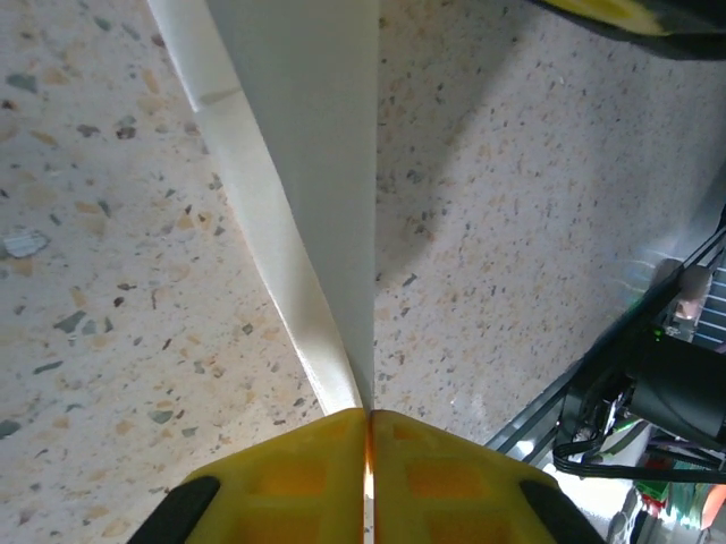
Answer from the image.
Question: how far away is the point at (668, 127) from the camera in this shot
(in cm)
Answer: 24.2

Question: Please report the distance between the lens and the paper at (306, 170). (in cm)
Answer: 8.8

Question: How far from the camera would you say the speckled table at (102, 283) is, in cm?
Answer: 6.8

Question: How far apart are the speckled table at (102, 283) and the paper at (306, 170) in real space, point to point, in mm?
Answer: 42

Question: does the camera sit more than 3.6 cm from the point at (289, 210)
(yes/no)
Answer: yes

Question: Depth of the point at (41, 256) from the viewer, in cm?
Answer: 6.1

